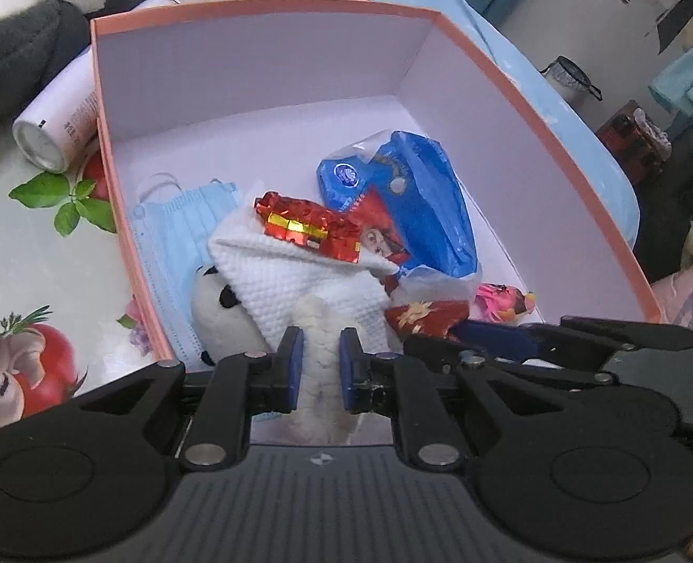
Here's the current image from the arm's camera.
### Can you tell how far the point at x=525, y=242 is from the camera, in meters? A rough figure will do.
0.33 meters

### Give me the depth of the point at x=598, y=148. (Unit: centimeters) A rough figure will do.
59 centimeters

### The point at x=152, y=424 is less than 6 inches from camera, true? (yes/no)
Yes

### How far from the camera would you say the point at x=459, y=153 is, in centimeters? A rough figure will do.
36 centimeters

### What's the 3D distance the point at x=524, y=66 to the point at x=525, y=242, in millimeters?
489 millimeters

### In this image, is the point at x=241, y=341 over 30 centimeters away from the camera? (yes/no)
No

